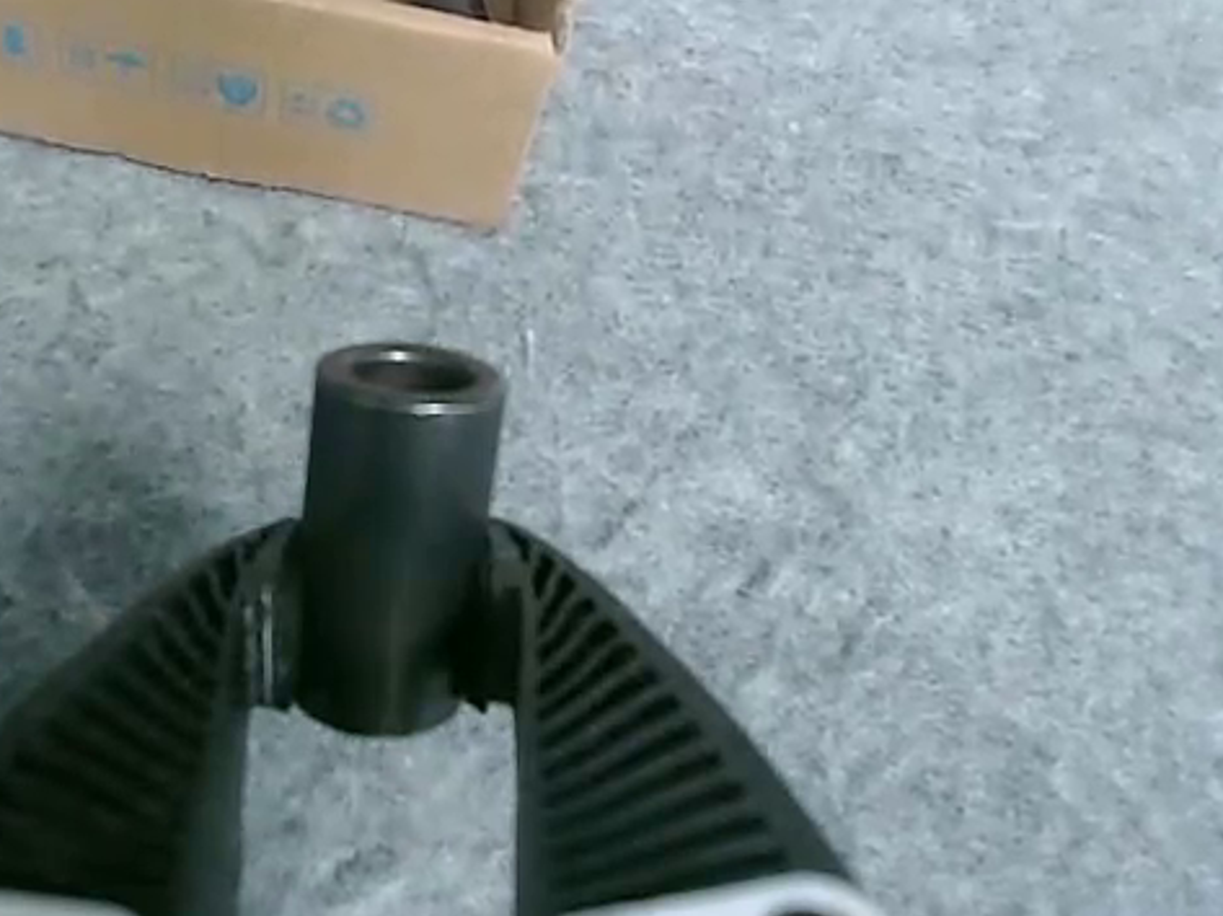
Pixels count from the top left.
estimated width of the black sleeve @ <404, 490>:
2 centimeters.
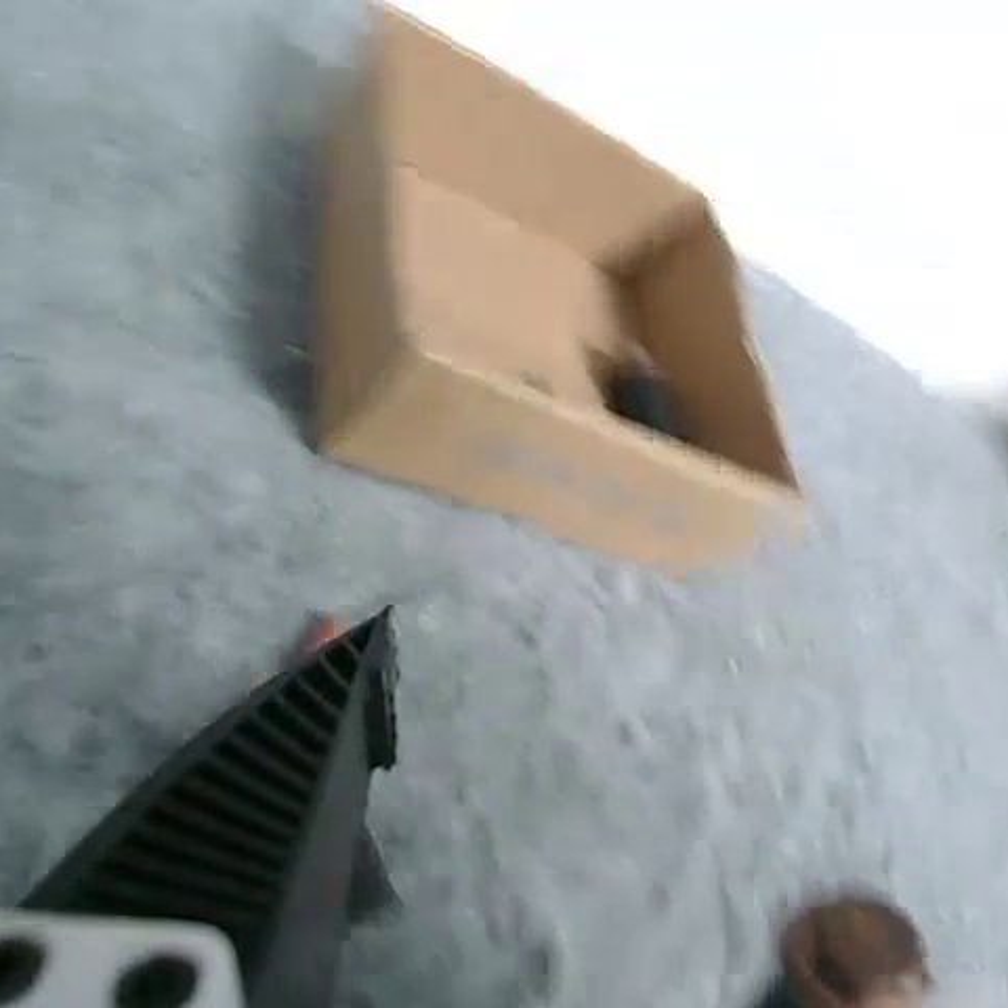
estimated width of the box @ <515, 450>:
16 centimeters.
